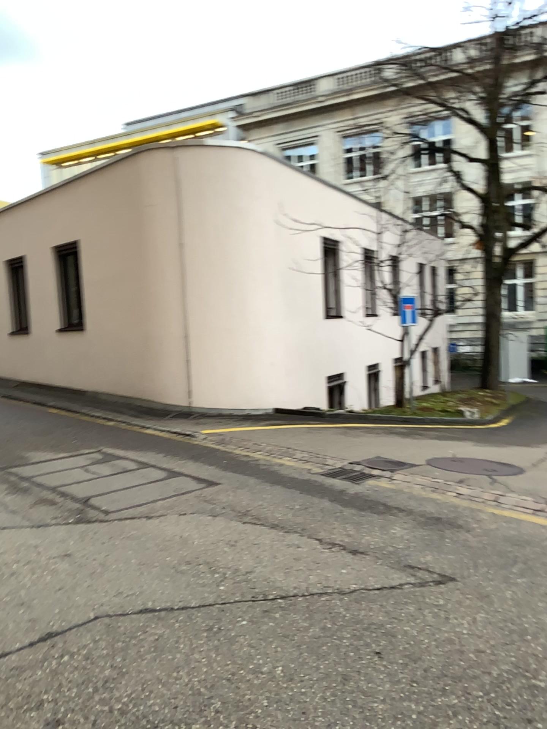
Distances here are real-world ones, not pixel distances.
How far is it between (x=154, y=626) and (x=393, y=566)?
154cm

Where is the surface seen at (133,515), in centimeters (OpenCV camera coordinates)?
(-112, 128, 486)

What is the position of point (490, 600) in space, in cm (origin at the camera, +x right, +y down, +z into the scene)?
(118, 133, 327)

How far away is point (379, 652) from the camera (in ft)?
9.18

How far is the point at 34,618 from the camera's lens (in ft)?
10.3

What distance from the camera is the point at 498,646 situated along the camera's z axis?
2826 mm

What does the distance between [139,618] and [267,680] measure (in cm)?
85

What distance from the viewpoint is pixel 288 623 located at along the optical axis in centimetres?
307

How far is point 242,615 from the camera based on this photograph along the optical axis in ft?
10.4

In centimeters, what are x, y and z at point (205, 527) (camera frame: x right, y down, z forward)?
(-51, 129, 455)

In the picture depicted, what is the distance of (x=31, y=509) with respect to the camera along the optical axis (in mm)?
4988

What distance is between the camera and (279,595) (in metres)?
3.40

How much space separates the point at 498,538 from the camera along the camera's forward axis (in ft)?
13.9

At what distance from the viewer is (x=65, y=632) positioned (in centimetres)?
299
